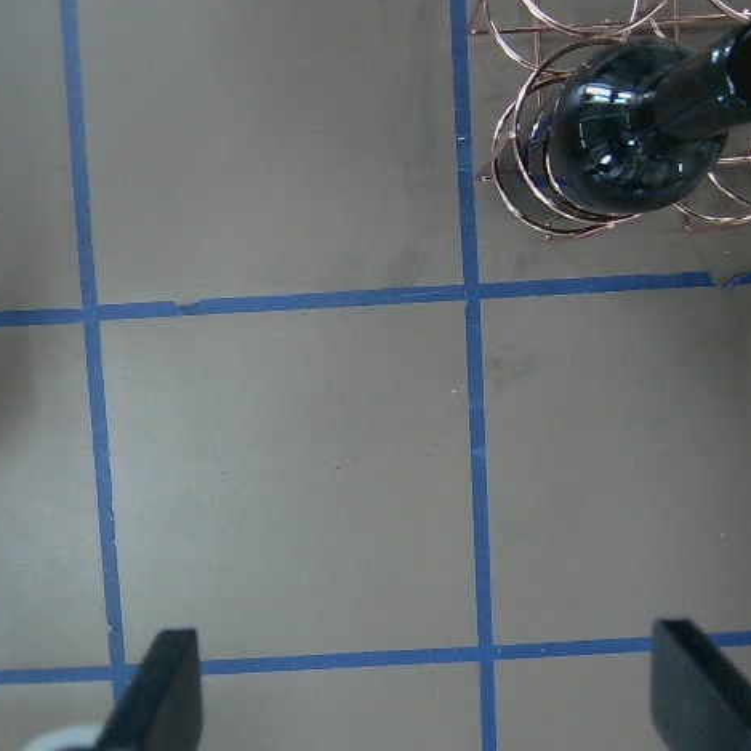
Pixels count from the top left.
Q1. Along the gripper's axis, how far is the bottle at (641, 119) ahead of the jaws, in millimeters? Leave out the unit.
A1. 141

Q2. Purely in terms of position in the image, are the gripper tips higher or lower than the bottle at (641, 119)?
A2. lower

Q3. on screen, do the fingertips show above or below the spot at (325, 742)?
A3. above

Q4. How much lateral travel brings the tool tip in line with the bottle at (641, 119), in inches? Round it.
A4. right by 4

